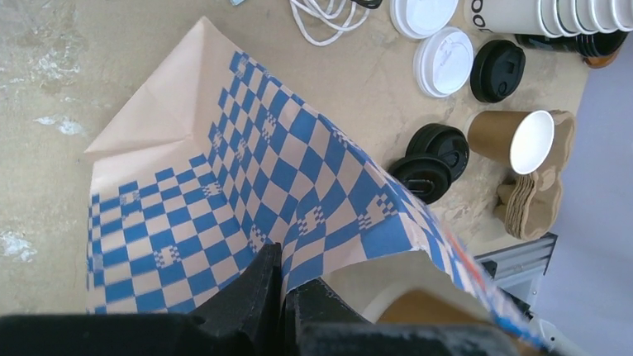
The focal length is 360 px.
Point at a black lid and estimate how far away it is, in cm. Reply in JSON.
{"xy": [498, 63], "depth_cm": 49.0}
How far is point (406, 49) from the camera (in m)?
0.45
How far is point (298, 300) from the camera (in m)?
0.08
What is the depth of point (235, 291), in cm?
9.0
